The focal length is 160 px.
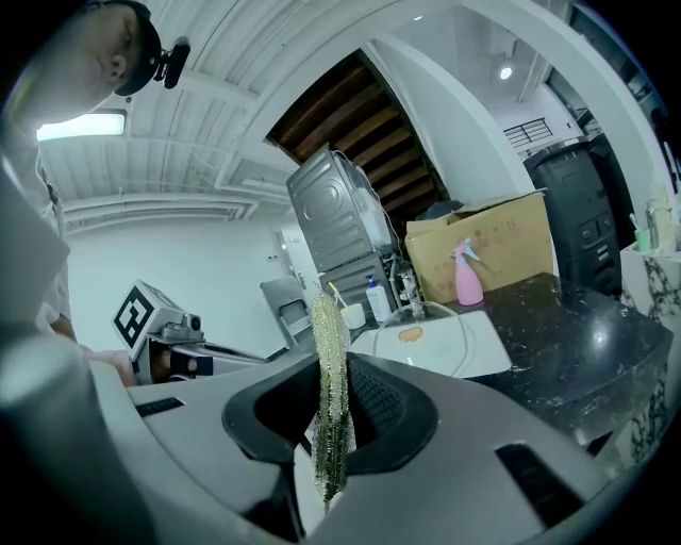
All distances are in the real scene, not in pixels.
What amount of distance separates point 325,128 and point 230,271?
2127 millimetres

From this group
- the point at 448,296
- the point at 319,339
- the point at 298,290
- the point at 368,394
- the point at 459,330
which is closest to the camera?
the point at 368,394

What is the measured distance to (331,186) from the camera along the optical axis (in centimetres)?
101.2

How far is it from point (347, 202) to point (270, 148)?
1.31 m

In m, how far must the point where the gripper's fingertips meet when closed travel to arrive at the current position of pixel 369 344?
0.53

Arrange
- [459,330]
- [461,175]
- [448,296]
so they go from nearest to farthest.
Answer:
[459,330] < [448,296] < [461,175]

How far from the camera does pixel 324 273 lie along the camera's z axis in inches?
46.93

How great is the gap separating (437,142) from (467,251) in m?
1.59

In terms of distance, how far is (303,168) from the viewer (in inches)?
43.04

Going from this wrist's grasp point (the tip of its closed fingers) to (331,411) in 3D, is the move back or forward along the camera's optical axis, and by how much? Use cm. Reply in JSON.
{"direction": "back", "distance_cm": 2.6}

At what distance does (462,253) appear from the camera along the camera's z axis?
0.45 metres

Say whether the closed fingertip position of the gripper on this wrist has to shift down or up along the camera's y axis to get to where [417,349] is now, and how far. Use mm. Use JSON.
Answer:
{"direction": "down", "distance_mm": 170}

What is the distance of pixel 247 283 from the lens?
6.941ft

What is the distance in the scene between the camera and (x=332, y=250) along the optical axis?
1.10m

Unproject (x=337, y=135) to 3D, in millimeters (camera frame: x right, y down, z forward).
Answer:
(-9, -1525, 1471)

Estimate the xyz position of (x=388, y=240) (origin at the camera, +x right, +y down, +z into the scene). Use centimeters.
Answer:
(34.8, -22.5, 107.1)

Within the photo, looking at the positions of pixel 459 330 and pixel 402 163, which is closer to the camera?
pixel 459 330

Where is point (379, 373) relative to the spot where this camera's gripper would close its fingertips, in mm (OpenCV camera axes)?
(28, -1, -33)

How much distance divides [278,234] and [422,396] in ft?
10.18

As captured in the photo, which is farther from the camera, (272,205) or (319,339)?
(272,205)

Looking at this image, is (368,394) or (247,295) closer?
(368,394)

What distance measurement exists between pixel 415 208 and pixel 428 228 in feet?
5.55

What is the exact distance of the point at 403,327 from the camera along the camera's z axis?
0.54 meters

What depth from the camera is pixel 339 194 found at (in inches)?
39.00

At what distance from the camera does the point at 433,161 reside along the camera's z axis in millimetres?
1755

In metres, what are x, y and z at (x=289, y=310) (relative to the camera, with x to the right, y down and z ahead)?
(-0.724, 0.562, 2.302)

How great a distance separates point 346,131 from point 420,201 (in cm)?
148.6
